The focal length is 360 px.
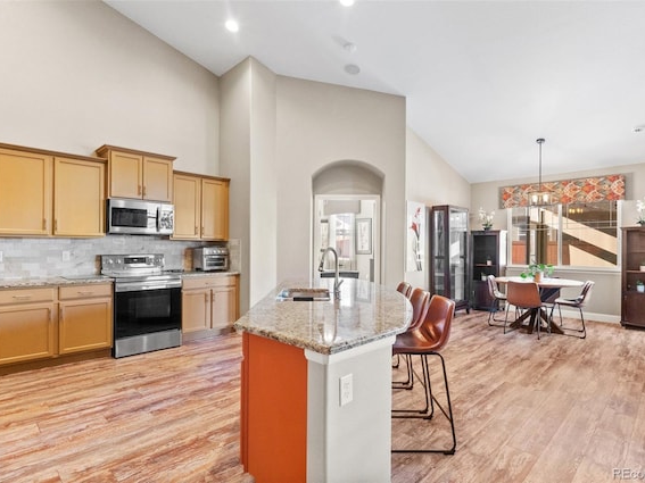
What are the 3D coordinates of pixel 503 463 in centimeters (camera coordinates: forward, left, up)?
(209, -106, -130)

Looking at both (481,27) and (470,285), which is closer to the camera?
(481,27)

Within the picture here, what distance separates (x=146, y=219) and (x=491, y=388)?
4114 millimetres

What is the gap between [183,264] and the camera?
5075 mm

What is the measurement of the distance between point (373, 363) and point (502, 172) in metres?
6.67

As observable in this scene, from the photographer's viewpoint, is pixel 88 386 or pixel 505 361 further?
pixel 505 361

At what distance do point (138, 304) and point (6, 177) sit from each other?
1.76 meters

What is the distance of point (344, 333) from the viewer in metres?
1.53

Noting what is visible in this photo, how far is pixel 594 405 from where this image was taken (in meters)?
2.88

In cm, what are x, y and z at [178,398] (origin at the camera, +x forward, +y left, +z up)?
(291, 117, -128)

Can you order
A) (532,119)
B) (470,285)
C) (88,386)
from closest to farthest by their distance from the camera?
(88,386)
(532,119)
(470,285)

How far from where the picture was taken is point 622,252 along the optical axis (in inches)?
227

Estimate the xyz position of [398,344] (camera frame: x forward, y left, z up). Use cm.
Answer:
(230, -49, -66)

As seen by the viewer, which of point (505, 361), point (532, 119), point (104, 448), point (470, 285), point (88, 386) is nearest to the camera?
point (104, 448)

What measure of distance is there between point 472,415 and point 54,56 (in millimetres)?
5474

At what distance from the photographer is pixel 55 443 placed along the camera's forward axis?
7.40 ft

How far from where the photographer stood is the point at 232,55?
488cm

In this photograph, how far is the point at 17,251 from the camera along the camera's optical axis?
377 cm

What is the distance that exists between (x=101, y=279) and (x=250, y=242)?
1749 mm

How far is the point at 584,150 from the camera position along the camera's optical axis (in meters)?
5.84

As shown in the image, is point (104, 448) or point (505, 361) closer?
point (104, 448)

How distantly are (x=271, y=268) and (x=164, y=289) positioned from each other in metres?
1.44

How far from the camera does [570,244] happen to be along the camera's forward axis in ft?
21.7
